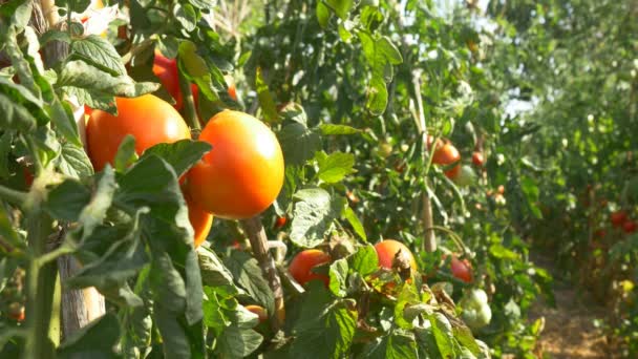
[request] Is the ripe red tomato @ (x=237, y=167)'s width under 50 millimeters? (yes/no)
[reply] No
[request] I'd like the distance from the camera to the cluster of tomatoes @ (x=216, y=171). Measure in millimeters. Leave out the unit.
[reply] 750
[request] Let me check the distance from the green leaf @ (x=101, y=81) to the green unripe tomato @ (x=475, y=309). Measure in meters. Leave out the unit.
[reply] 0.775
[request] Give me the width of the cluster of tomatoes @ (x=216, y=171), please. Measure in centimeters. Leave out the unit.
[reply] 15.3
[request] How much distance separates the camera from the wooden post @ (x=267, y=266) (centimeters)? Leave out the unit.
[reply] 93.3
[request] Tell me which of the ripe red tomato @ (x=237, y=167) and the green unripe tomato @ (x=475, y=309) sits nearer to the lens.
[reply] ripe red tomato
